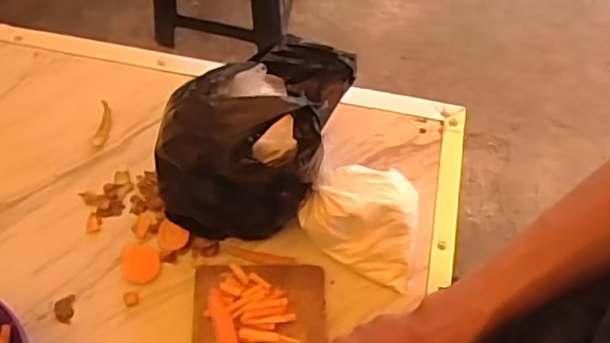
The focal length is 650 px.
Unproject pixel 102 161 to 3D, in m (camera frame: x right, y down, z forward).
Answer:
(-0.227, -0.011, 0.723)

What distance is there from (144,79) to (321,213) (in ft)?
0.923

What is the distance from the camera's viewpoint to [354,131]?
2.465 feet

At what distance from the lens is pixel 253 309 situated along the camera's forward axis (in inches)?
25.28

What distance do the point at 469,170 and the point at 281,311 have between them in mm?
1010

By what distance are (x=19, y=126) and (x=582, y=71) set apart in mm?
1432

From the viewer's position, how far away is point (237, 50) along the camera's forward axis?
1647 millimetres

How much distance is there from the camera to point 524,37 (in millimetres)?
1714

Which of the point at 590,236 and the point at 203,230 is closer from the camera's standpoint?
the point at 590,236

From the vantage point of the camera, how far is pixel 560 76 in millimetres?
1671

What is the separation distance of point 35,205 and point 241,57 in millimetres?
1040

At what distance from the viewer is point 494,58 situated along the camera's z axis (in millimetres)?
1684

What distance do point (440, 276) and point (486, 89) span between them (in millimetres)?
1056

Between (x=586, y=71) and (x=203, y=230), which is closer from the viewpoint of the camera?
(x=203, y=230)

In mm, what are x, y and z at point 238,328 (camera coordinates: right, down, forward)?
(-65, 154, 634)

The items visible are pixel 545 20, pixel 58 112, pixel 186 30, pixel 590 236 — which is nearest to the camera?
pixel 590 236

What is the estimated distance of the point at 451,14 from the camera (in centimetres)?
174.2

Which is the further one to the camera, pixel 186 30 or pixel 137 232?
pixel 186 30

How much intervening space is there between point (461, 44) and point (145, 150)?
1.166 meters

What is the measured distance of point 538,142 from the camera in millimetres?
1592

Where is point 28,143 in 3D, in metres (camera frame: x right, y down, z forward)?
(-0.310, -0.031, 0.725)

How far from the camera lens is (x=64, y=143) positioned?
2.389 feet

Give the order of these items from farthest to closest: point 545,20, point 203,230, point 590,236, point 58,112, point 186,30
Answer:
point 545,20 > point 186,30 > point 58,112 > point 203,230 > point 590,236
